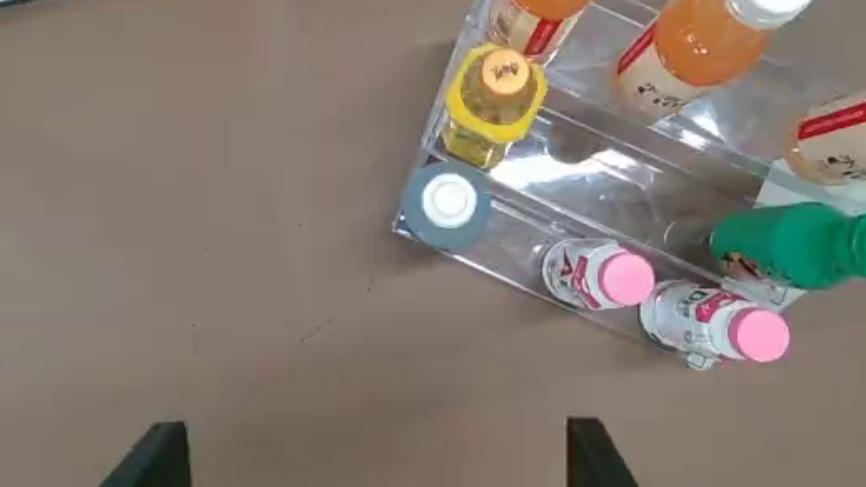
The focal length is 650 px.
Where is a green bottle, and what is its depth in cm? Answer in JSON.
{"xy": [808, 246], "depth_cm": 45.2}
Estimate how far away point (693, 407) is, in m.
0.669
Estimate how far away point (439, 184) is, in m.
0.468
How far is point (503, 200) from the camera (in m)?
0.680
